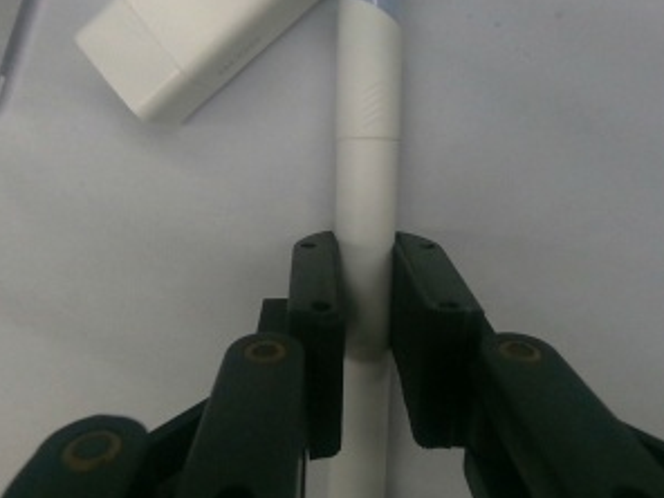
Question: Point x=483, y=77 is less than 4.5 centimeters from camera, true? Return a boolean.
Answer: false

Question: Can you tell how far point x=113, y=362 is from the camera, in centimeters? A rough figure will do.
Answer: about 11 centimeters

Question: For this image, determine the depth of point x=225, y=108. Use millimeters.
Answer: about 101 millimeters

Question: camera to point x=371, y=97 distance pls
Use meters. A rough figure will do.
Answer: about 0.09 meters

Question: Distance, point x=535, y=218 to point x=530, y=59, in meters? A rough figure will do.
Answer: about 0.03 meters

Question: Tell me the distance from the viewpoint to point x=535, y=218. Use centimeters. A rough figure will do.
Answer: about 10 centimeters

